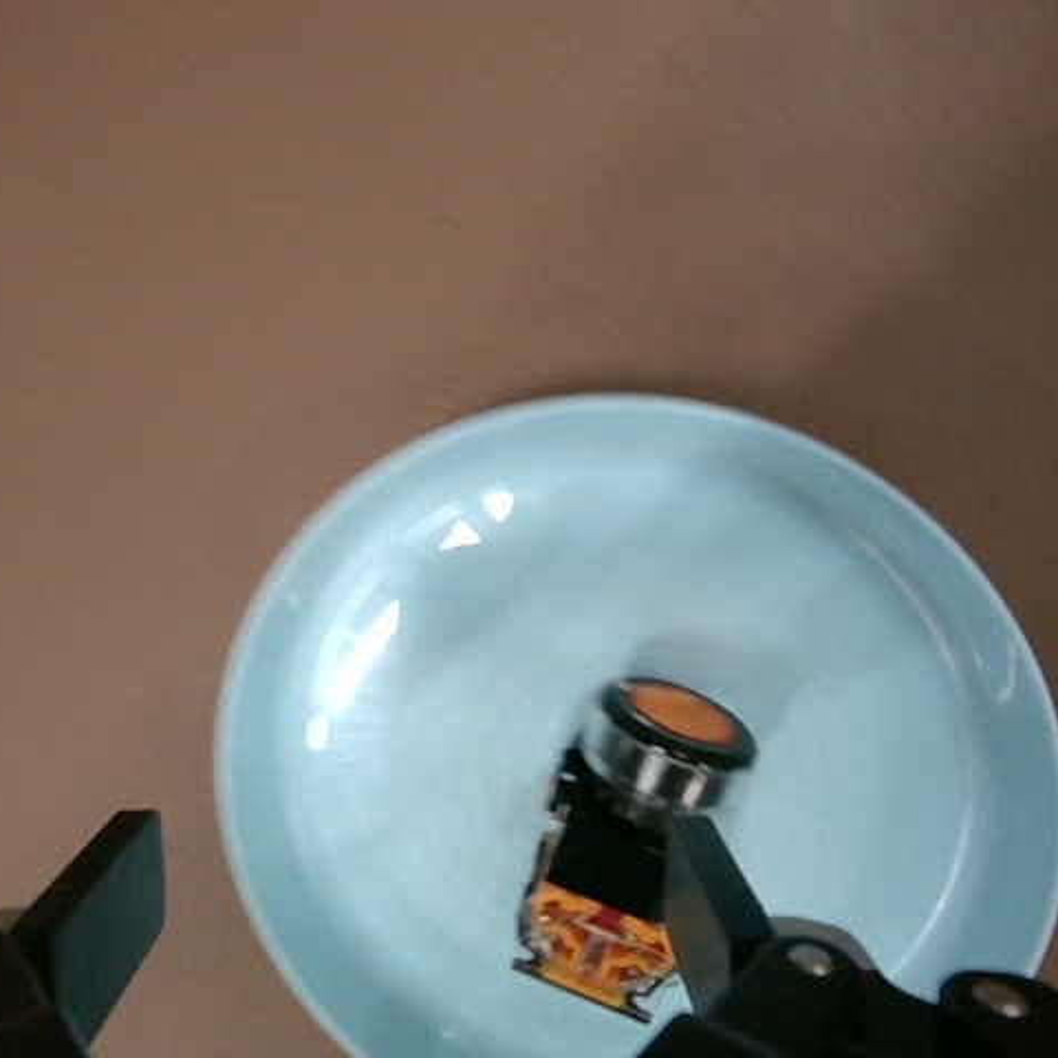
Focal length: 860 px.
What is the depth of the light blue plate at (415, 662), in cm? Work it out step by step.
Physical size ≈ 18.3 cm
Opposite edges: (219, 801), (1025, 643)
Size in the image = √((1025 − 219)² + (801 − 643)²) = 821 px
Distance from the camera = focal length × physical size / size in the image = 860 × 18.3 / 821 = 19.2 cm
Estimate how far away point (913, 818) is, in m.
0.186
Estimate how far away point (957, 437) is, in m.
0.179
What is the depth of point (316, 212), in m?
0.197
